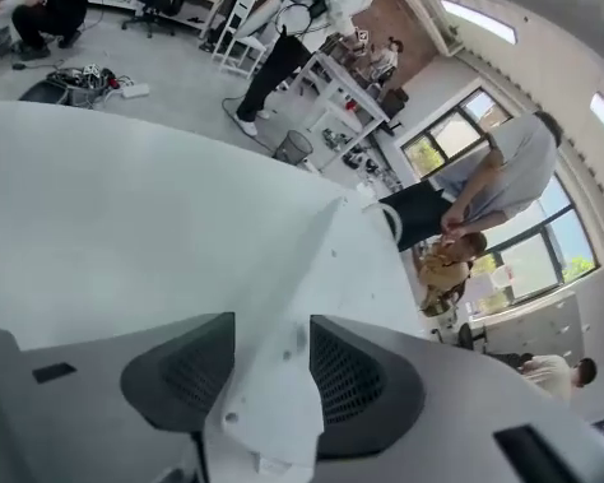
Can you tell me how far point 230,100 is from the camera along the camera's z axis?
4.650 ft

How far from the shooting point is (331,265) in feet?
0.652

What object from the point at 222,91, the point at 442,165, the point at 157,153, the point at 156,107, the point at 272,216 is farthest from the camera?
the point at 442,165

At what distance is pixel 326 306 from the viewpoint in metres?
0.174

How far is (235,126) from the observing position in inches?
52.66

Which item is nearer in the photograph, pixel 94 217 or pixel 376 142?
pixel 94 217

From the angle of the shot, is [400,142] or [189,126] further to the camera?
[400,142]

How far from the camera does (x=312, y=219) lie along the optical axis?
208mm

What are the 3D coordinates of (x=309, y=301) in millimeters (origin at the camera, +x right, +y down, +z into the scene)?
(7, 51, 164)

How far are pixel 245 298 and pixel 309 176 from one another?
16.7 cm

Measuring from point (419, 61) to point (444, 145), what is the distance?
177.8cm

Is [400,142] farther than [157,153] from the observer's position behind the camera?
Yes

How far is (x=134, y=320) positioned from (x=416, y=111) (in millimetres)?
4451

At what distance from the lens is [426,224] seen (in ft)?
2.732

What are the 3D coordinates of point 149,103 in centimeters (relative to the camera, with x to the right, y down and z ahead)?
(-103.0, -94.0, 87.2)

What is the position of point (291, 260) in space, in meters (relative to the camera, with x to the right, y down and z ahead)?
(-0.009, 0.017, 0.169)

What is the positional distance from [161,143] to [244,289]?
0.137 m

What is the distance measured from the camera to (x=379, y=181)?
2.829 meters

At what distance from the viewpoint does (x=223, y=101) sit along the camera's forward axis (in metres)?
1.354

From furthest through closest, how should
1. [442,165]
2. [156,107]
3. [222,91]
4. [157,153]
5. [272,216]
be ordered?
1. [442,165]
2. [222,91]
3. [156,107]
4. [272,216]
5. [157,153]

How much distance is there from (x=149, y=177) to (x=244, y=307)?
117mm

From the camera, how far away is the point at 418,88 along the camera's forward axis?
2.873m

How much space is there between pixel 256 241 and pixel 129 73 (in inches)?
75.33
